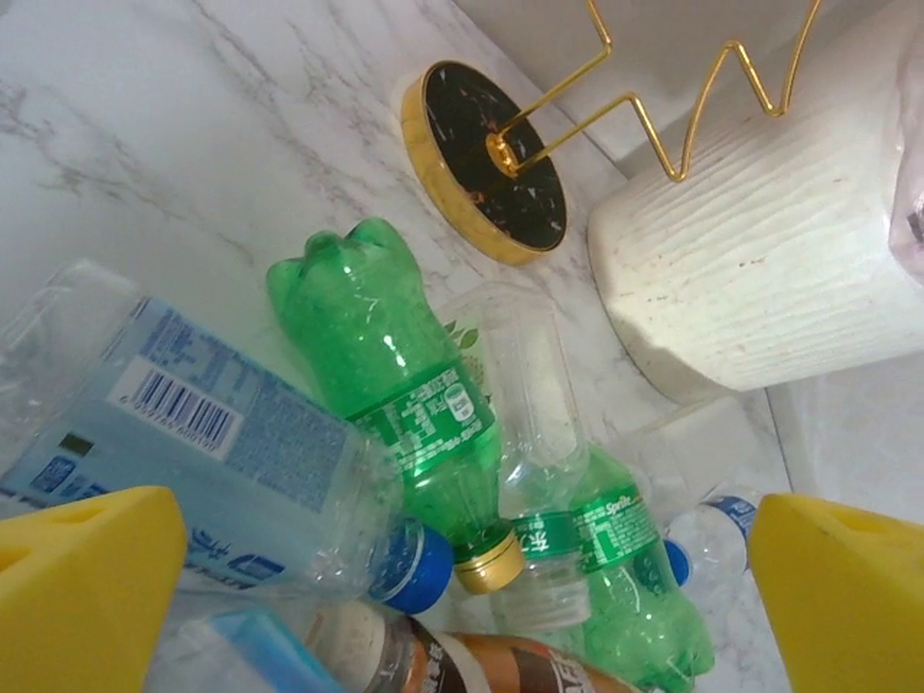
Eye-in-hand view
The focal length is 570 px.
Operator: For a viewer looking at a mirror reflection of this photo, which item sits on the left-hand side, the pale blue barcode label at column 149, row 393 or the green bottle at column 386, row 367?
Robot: the green bottle
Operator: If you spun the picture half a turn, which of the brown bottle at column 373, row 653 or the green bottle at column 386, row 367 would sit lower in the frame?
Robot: the green bottle
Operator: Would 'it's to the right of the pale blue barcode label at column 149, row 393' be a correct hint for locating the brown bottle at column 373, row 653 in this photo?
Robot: yes
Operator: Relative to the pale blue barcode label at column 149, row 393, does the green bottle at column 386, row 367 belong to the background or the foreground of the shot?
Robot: the background
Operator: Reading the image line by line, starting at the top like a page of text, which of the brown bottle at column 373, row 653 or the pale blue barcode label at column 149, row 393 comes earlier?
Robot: the pale blue barcode label
